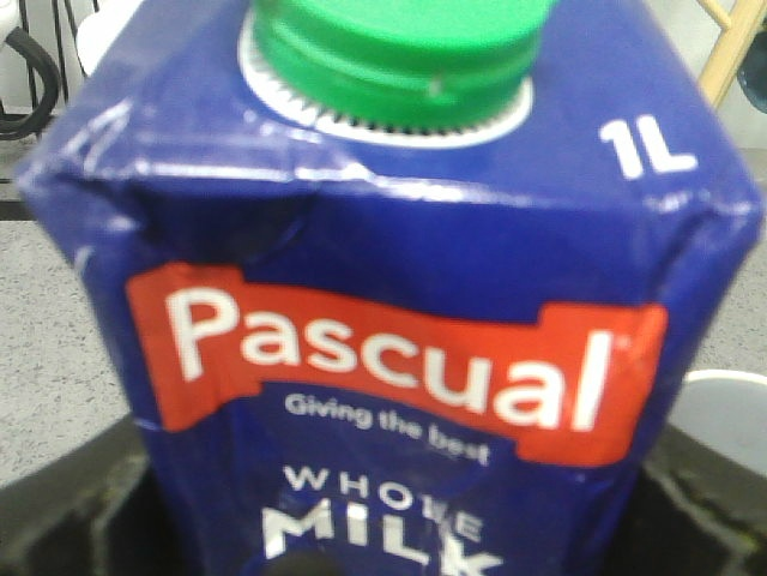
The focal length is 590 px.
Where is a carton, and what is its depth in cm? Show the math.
Pixel: (396, 240)
Edge pixels: (85, 288), (726, 288)
Size in the image = 726 - 85 = 641 px
Real size ≈ 5.9 cm
Distance from the camera = focal length · real size / size in the image = 590 · 5.9 / 641 = 5.4 cm
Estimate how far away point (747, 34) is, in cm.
40.1
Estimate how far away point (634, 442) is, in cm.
6.3
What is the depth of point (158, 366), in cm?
6.0
